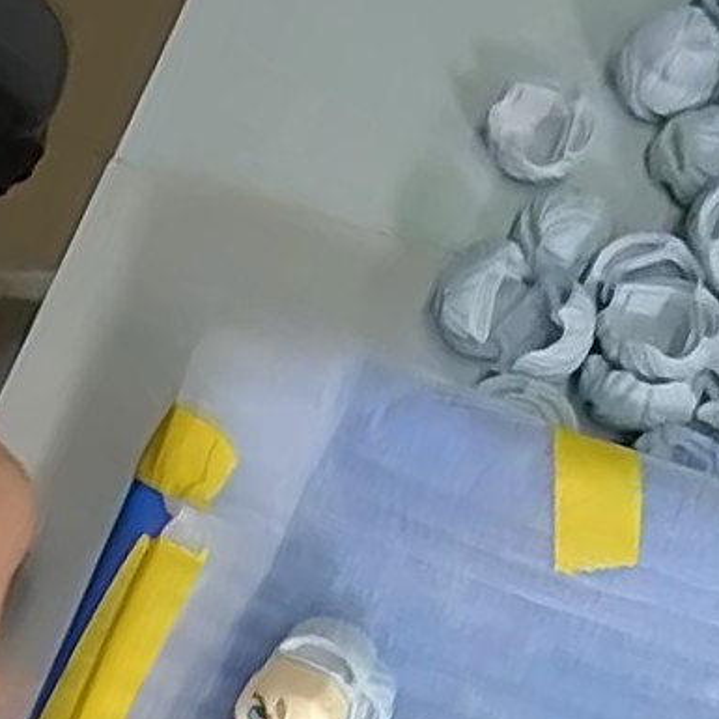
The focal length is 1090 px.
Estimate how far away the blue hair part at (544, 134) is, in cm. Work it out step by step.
Endpoints: (480, 133), (593, 133)
True size ≈ 2.6 cm
Apparent size = 593 - 480 = 113 px
Depth = focal length * true size / apparent size = 1090 * 2.6 / 113 = 25.1 cm
